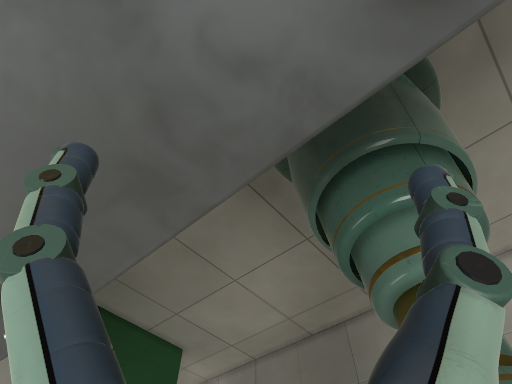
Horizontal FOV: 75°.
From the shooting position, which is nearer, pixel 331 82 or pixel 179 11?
pixel 179 11

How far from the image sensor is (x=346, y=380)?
1493mm

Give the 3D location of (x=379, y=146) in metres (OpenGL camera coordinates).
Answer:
(0.195, 0.072, -0.524)

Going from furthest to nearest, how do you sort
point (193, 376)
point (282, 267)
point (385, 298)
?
point (193, 376) → point (282, 267) → point (385, 298)

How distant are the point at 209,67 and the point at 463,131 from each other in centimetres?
107.7

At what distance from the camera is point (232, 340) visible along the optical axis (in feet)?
5.91

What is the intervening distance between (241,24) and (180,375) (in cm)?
226.0

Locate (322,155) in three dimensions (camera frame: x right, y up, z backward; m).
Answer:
(0.118, 0.065, -0.587)

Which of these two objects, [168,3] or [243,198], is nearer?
[168,3]

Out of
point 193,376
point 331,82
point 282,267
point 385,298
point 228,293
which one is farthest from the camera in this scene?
point 193,376

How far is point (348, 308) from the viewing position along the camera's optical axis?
1.62m

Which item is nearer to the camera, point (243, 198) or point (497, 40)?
point (497, 40)

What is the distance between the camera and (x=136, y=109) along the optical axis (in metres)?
0.25

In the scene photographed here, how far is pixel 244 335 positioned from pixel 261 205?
0.90 m

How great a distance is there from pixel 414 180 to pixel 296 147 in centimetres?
18.2

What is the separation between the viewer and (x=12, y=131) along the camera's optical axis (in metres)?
0.26

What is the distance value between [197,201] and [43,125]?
13.4cm

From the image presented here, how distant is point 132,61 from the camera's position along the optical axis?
8.95 inches

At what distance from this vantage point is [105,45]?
221 millimetres

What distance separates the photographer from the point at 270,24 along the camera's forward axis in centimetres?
21.3

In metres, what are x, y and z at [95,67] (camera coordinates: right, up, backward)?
(-0.111, 0.086, -0.230)

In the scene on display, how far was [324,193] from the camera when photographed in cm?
59.1

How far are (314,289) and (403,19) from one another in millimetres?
1446
